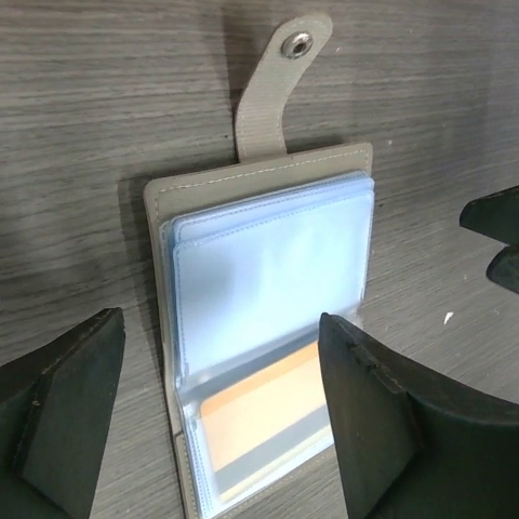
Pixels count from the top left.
left or right the open holder seen at (255,324): right
tan-brown card position in the image: (267,411)
